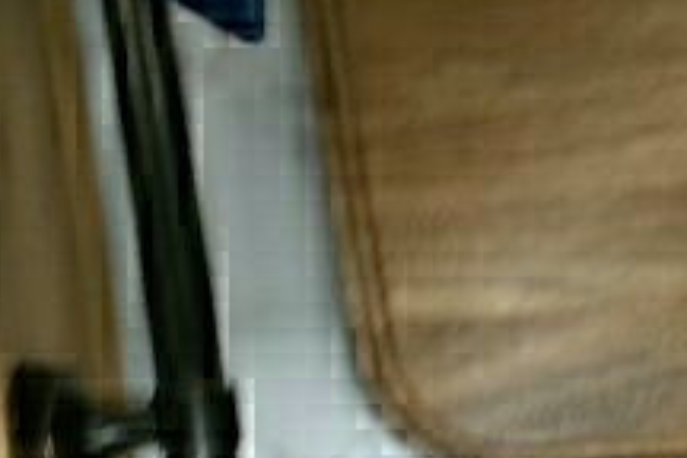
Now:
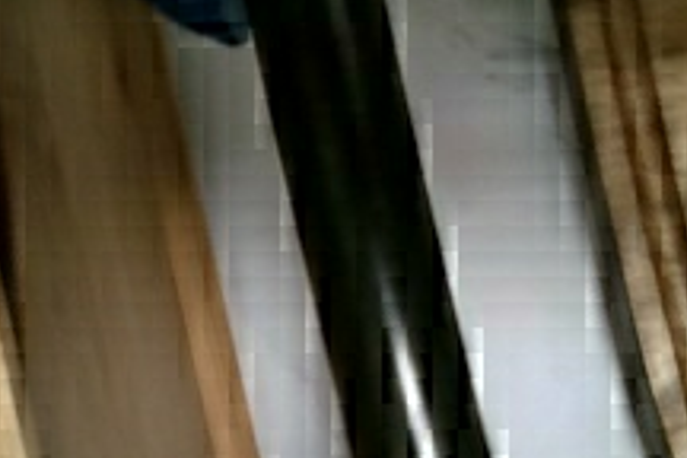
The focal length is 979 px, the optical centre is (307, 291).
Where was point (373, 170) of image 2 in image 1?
[165, 155]
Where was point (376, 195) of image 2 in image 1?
[165, 168]
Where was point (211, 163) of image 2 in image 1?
[105, 180]
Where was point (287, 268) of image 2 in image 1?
hidden
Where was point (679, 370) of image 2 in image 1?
[366, 315]
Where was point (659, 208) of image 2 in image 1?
[362, 221]
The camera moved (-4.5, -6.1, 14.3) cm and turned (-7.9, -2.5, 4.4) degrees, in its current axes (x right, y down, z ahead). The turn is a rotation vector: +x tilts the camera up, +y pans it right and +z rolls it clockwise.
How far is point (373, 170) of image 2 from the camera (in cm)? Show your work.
Same point in image 1: (165, 155)
Lens distortion: small
Corrected for the turn = (165, 155) rotated by (7.9, 2.5, -4.4) degrees = (189, 25)
Parallax in x = 189 - 373 = -184 px
Pixels from centre = 189 - 307 = -118 px
Depth = (focal length × move right - pixels from centre × move ahead) / parallax = (979 × (-4.5) - (-118) × 14.3) / (-184) = (-4405.5 - (-1687.4)) / (-184) = -2718.1 / (-184) = 14.8 cm
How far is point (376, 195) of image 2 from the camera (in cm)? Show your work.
Same point in image 1: (165, 168)
Lens distortion: small
Corrected for the turn = (165, 168) rotated by (7.9, 2.5, -4.4) degrees = (191, 39)
Parallax in x = 191 - 376 = -185 px
Pixels from centre = 191 - 307 = -116 px
Depth = (focal length × move right - pixels from centre × move ahead) / parallax = (979 × (-4.5) - (-116) × 14.3) / (-185) = (-4405.5 - (-1658.8)) / (-185) = -2746.7 / (-185) = 14.8 cm
